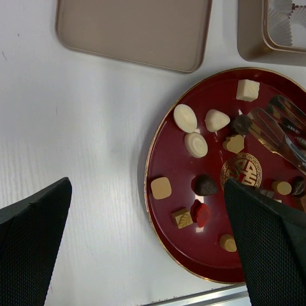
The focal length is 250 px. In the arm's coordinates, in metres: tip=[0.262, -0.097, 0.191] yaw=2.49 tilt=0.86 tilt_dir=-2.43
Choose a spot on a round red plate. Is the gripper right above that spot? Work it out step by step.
Round red plate: at (168, 160)
Going straight down, the gripper lands at: (115, 163)
Gap right in the picture ≈ 0.069 m
Gap up in the picture ≈ 0.004 m
Picture right, in the arm's axes = (cos(yaw), sin(yaw)) = (cos(2.49), sin(2.49)) = (-0.795, 0.606)
Picture up, in the arm's axes = (-sin(yaw), cos(yaw)) = (-0.606, -0.795)
Move = gap right × picture right + gap up × picture up = 0.069 × (-0.795, 0.606) + 0.004 × (-0.606, -0.795) = (-0.057, 0.039) m
Goal = tip + move = (0.262, -0.097) + (-0.057, 0.039) = (0.205, -0.058) m
Length of the move = √((-0.057)² + 0.039²) = 0.069 m
Lined up (within 0.02 m)? 0.069 ≥ 0.02, so no
